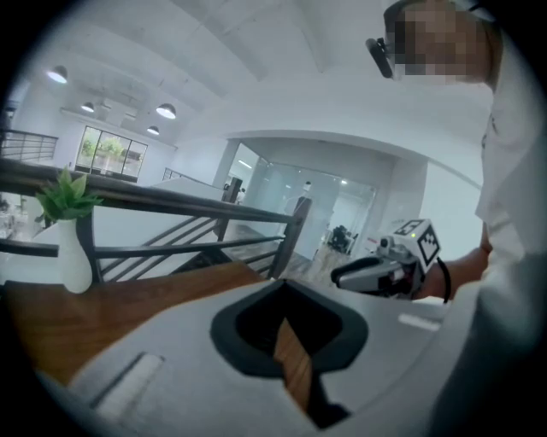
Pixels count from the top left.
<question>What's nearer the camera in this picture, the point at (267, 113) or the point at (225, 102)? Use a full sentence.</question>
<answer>Between the point at (267, 113) and the point at (225, 102), the lens is nearest to the point at (267, 113).</answer>
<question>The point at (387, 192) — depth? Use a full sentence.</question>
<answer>The point at (387, 192) sits 2.67 metres from the camera.</answer>
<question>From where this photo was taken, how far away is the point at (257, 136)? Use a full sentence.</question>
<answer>The z-distance from the camera to the point at (257, 136) is 2.28 metres.</answer>
